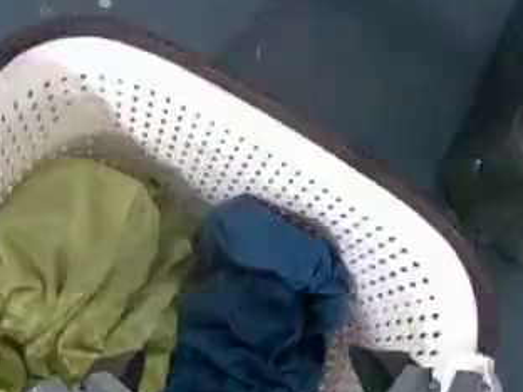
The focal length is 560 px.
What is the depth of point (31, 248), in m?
0.379
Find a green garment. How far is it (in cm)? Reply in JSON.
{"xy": [81, 255], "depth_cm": 38.6}
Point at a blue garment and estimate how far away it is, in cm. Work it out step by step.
Location: (264, 309)
Endpoints: (183, 296), (333, 329)
Size in the image = √((333 - 183)² + (329 - 296)²) = 154 px
Real size ≈ 12.7 cm
Distance = focal length · real size / size in the image = 560 · 12.7 / 154 = 46.2 cm
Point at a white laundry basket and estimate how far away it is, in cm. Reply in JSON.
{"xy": [81, 84], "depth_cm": 36.9}
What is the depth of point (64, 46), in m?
0.336
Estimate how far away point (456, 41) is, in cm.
65.2
